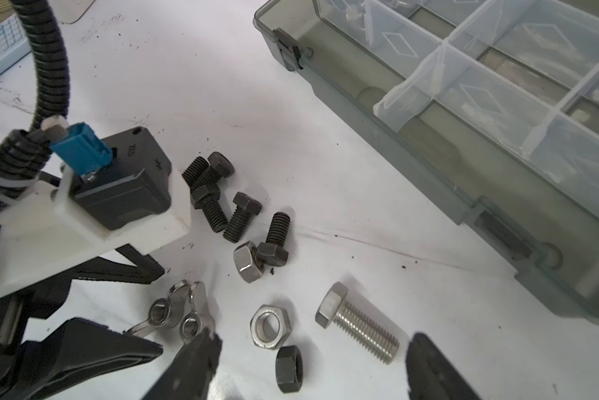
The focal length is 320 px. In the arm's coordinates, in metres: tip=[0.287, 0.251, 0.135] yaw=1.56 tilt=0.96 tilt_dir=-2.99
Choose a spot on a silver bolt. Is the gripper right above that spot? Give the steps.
Silver bolt: pixel (358, 327)
Going straight down, the gripper lands at: (350, 345)
Gap right in the image: about 0.007 m
Gap up in the image: about 0.010 m
Image right, in the arm's axes = (cos(yaw), sin(yaw)) = (cos(1.56), sin(1.56)) = (0.011, 1.000)
Image up, in the arm's axes = (-sin(yaw), cos(yaw)) = (-1.000, 0.011)
Move = gap right * image right + gap up * image up = 0.007 * (0.011, 1.000) + 0.010 * (-1.000, 0.011) = (-0.010, 0.007) m
Target = tip + move = (0.287, 0.251) + (-0.010, 0.007) = (0.277, 0.258) m
Length of the move = sqrt((-0.010)^2 + 0.007^2) = 0.012 m
Lined up (within 0.02 m)? 0.012 < 0.02, so yes
